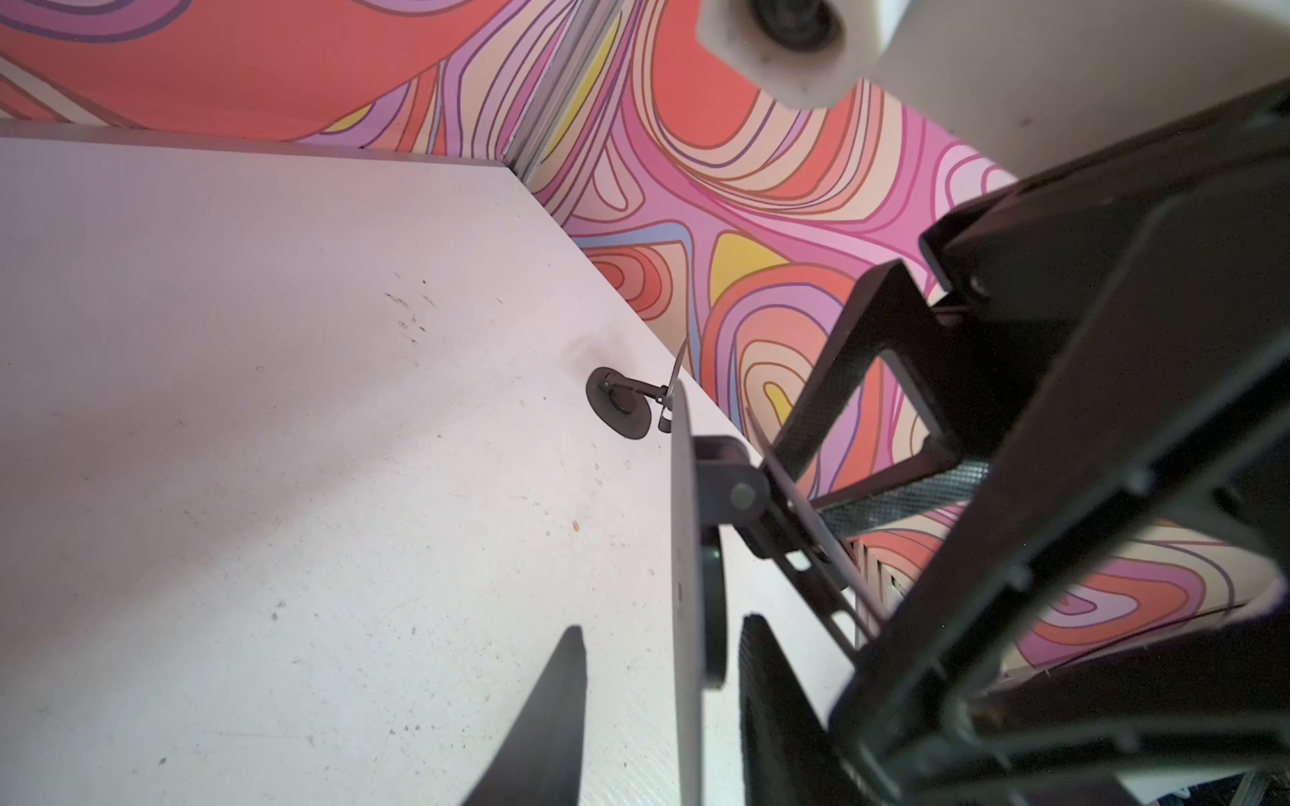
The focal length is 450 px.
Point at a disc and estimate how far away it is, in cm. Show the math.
Location: (620, 407)
Endpoints: (588, 377), (648, 430)
Size in the image = √((648 - 588)² + (430 - 377)²) = 80 px
Real size ≈ 8.3 cm
Depth = focal length × real size / size in the image = 450 × 8.3 / 80 = 46.7 cm
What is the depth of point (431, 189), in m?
0.484
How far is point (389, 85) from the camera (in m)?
0.454
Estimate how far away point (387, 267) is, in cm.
38.4
